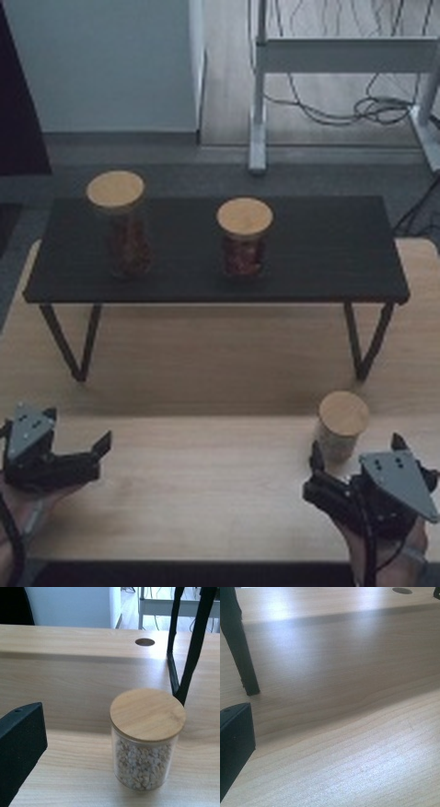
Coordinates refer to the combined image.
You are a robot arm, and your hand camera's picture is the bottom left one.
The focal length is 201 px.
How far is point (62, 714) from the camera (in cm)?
26.8
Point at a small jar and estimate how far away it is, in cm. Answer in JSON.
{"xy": [146, 741], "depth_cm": 13.9}
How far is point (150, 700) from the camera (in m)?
0.164
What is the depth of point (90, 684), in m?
0.323
